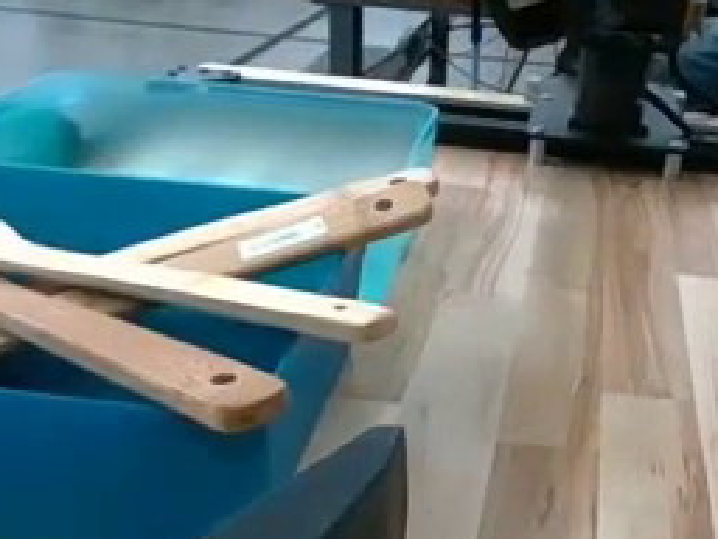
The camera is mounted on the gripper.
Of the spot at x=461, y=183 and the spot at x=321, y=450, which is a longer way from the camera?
The spot at x=461, y=183
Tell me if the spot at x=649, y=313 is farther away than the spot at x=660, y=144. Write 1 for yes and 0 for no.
0
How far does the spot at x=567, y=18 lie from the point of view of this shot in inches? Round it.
22 in
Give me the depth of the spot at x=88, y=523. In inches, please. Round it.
13 in
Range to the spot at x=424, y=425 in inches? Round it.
16 in
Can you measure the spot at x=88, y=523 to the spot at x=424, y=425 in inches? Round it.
6 in
